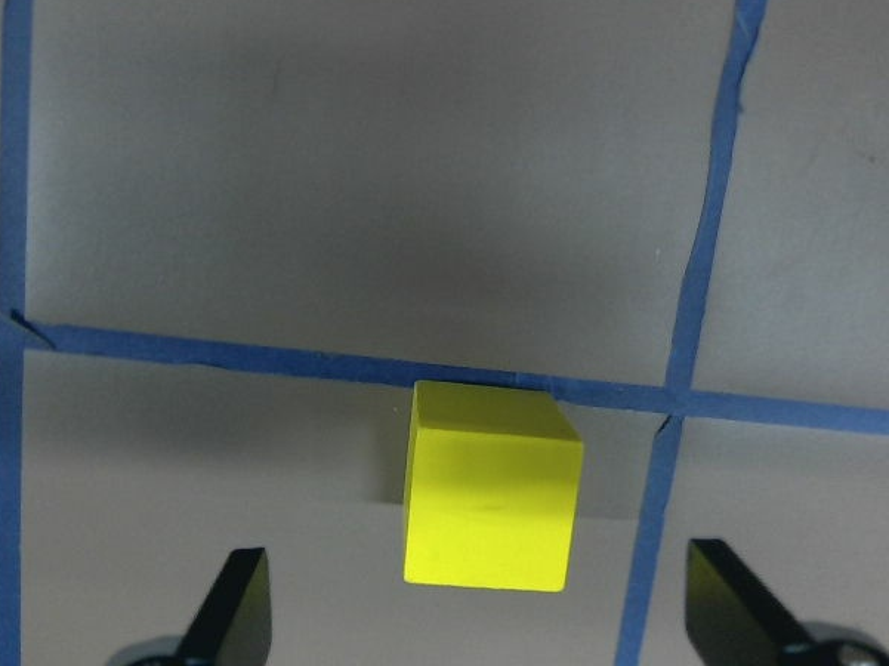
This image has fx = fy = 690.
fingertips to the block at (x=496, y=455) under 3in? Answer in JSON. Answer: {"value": true}
